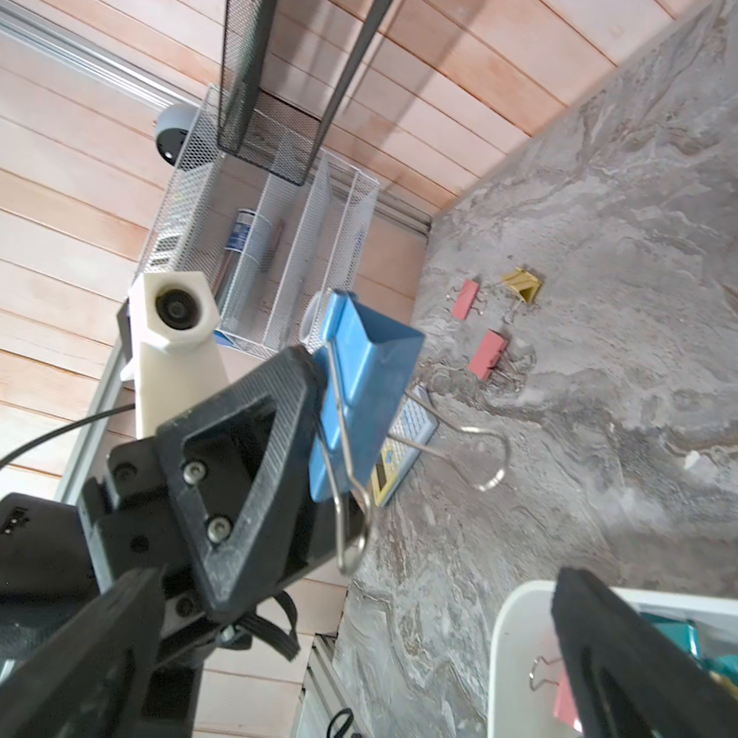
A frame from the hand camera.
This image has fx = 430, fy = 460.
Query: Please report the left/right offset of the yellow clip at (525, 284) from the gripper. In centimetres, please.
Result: Right: 18.1 cm
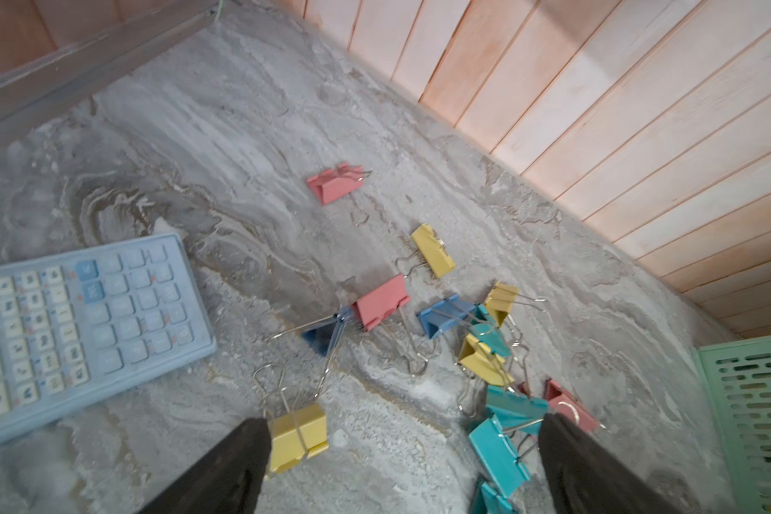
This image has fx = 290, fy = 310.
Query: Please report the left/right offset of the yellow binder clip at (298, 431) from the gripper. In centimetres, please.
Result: Left: 6.3 cm
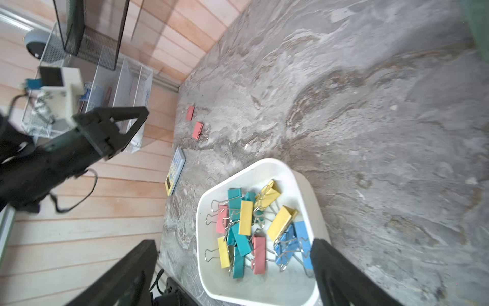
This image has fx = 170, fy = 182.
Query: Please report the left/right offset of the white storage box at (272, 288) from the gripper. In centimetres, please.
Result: Right: 5.8 cm
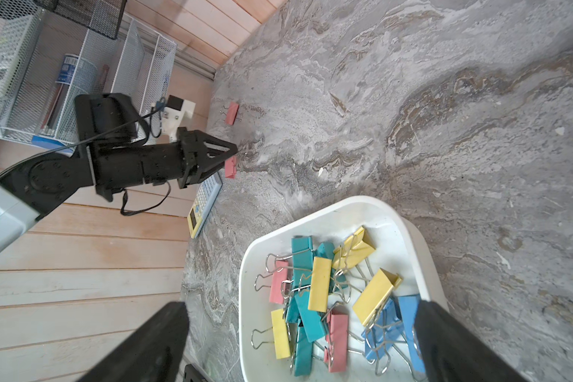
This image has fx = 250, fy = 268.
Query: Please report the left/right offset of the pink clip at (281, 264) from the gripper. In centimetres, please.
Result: Left: 3.2 cm
